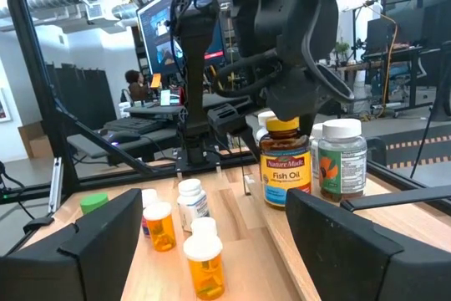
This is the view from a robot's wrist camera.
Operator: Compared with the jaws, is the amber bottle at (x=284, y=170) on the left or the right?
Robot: right
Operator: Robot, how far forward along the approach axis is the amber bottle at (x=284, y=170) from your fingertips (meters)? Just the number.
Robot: 0.250
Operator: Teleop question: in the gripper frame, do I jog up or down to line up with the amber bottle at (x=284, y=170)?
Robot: down
